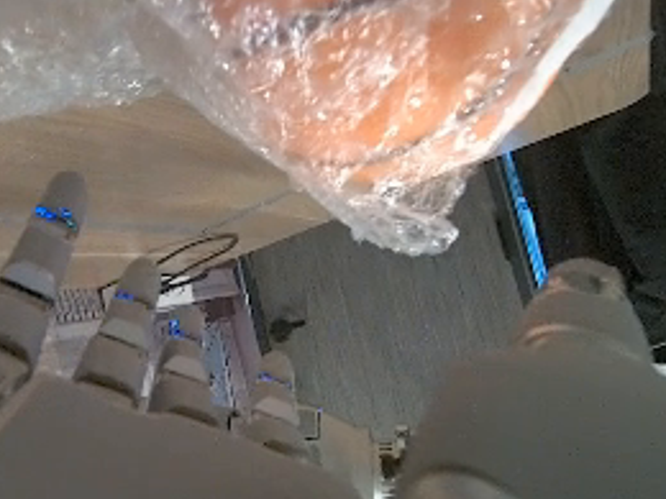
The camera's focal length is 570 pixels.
| sensor-to-pixel 431,313 distance (metres) | 2.0 |
| camera-to-pixel 367,408 distance (metres) | 2.0 |
| pixel 585,231/pixel 388,293 closer to camera | pixel 585,231 |
| range pixel 585,231 to pixel 367,408 (metres) | 0.8 |
| pixel 516,272 depth value (metres) | 1.9 |
